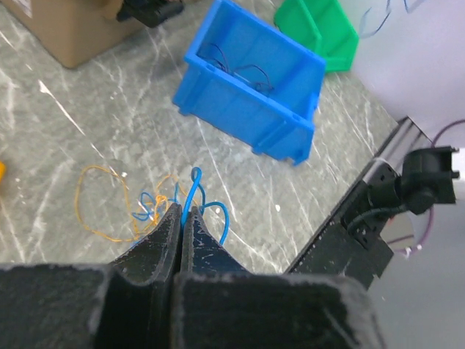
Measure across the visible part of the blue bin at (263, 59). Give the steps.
Real span ≈ 17.6 cm
Edges: (231, 135), (284, 35)
Apparent span = √((284 − 231)² + (135 − 35)²) = 113 px
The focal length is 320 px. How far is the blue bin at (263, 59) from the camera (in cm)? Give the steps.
Distance = focal length × real span ÷ apparent span = 320 × 17.6 ÷ 113 = 49.8 cm
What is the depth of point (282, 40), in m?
0.498
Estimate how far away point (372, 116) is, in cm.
69.6
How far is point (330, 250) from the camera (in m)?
0.510
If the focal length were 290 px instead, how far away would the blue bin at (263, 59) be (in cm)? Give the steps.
Distance = focal length × real span ÷ apparent span = 290 × 17.6 ÷ 113 = 45.2 cm
